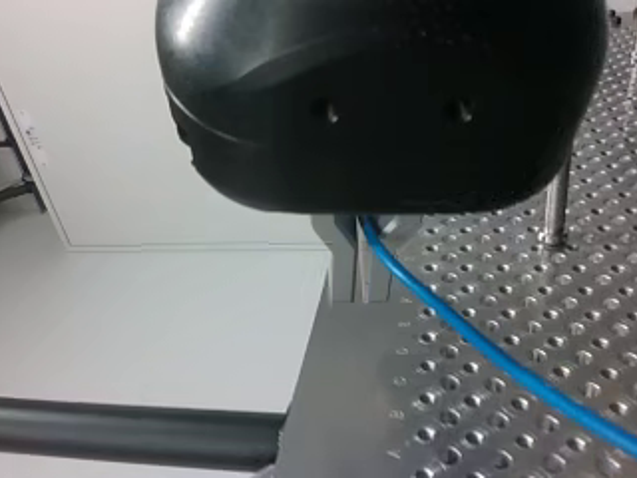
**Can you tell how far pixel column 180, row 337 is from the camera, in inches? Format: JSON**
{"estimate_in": 52.5}

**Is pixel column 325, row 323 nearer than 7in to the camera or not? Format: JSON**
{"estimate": false}

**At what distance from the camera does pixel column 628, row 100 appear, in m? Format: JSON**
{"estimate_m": 0.515}

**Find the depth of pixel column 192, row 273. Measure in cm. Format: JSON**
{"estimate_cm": 153.6}

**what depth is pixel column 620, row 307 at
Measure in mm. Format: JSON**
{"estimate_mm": 308}

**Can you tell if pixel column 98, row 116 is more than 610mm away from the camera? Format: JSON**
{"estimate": true}

